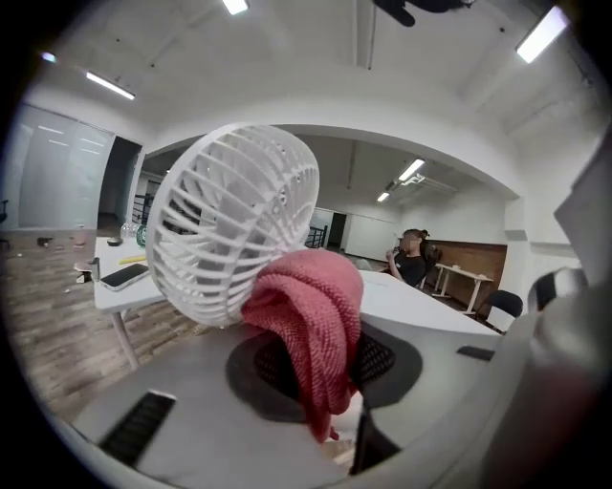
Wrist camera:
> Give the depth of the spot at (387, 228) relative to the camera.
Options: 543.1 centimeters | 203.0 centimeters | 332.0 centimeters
543.1 centimeters
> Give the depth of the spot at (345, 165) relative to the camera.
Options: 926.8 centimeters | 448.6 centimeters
448.6 centimeters
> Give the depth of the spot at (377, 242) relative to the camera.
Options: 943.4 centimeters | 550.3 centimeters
550.3 centimeters
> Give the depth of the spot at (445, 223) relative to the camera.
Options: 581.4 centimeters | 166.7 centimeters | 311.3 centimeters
311.3 centimeters
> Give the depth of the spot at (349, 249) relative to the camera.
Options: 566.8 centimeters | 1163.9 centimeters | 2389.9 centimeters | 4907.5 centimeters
566.8 centimeters
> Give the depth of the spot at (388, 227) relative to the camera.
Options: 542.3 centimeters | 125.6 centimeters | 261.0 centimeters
542.3 centimeters
